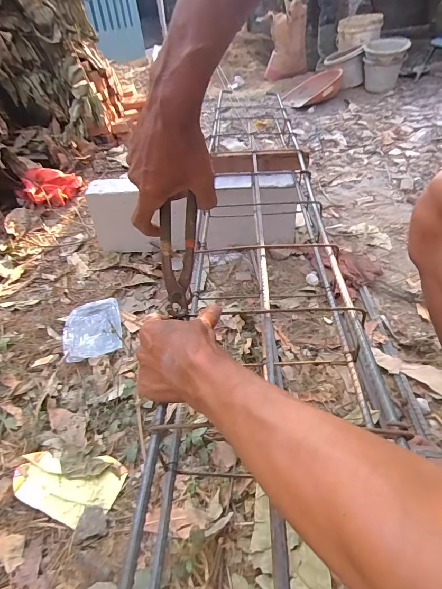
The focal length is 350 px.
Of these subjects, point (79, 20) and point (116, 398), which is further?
point (79, 20)

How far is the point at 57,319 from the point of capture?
86.3 centimetres

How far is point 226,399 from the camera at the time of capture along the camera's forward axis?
27.3 centimetres

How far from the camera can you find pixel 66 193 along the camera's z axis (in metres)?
1.252

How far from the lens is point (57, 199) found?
1.236m

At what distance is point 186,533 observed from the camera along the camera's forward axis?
19.30 inches

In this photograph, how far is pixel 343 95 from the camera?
215.6cm

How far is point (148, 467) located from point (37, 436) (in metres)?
0.432

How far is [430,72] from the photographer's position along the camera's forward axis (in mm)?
2266

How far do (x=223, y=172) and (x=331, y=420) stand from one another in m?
0.842

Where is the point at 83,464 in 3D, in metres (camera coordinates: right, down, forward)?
(-0.229, 0.283, 0.581)

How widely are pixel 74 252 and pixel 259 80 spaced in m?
2.093

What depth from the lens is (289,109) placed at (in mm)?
2196

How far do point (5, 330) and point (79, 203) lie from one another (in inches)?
23.75

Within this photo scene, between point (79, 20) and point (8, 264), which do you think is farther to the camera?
point (79, 20)

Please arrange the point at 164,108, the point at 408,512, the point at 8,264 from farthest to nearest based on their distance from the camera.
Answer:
the point at 8,264 > the point at 164,108 > the point at 408,512

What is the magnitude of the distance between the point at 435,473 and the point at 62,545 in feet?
1.775

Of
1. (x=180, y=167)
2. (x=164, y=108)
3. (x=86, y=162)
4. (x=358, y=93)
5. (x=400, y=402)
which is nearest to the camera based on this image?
(x=164, y=108)

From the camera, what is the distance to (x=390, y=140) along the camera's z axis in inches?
65.32

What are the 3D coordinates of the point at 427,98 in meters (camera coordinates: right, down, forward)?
(1.164, -1.104, 1.999)

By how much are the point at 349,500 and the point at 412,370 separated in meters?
0.612

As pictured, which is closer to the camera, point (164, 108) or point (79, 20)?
point (164, 108)

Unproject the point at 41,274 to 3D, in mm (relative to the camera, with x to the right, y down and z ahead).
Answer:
(-507, -57, 989)
